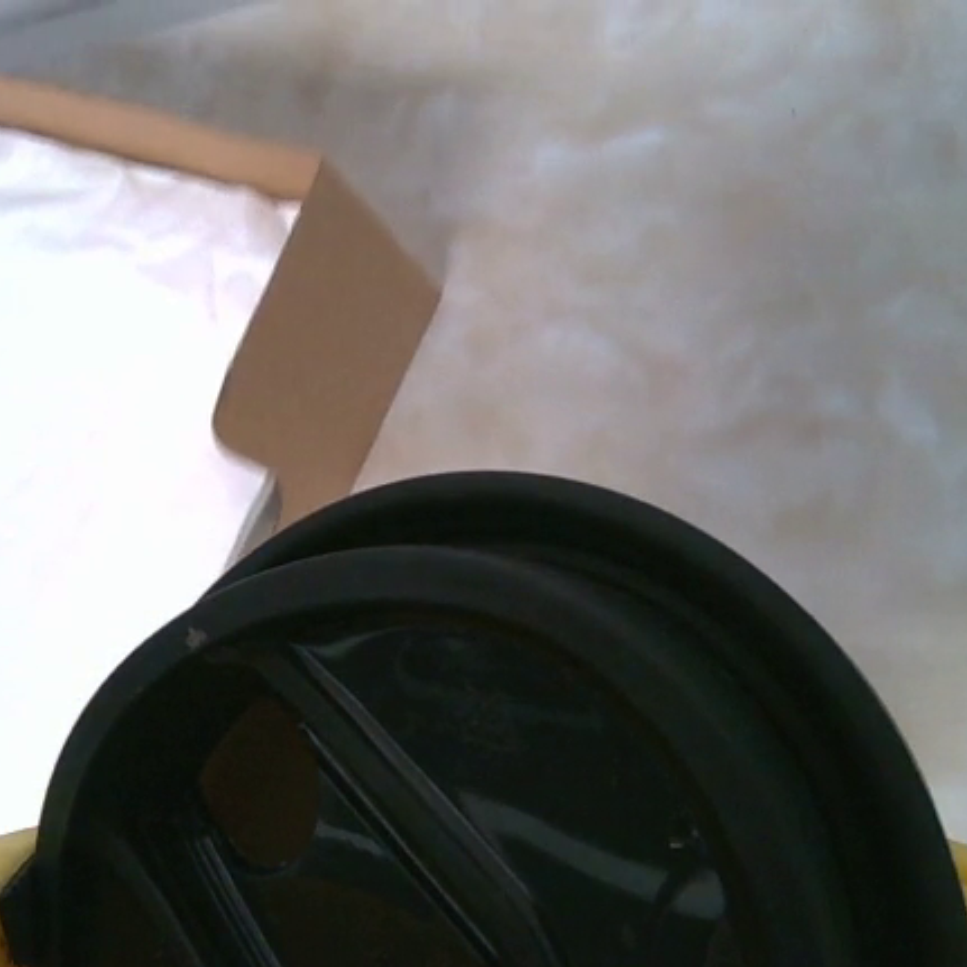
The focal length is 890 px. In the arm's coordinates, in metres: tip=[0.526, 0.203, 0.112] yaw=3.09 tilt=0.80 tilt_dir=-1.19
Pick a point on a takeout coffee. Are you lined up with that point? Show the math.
Takeout coffee: pixel (512, 831)
Spot straight below the gripper: (473, 881)
Offset right in the picture ≈ 0.012 m
Offset up in the picture ≈ 0.007 m
Picture right, in the arm's axes = (cos(yaw), sin(yaw)) = (cos(3.09), sin(3.09)) = (-0.999, 0.052)
Picture up, in the arm's axes = (-sin(yaw), cos(yaw)) = (-0.052, -0.999)
Move = offset right × picture right + offset up × picture up = 0.012 × (-0.999, 0.052) + 0.007 × (-0.052, -0.999) = (-0.012, -0.006) m
New position = tip + move = (0.526, 0.203) + (-0.012, -0.006) = (0.514, 0.197) m
Length of the move = √((-0.012)² + (-0.006)²) = 0.013 m
Lined up (within 0.02 m)? 0.013 < 0.02, so yes
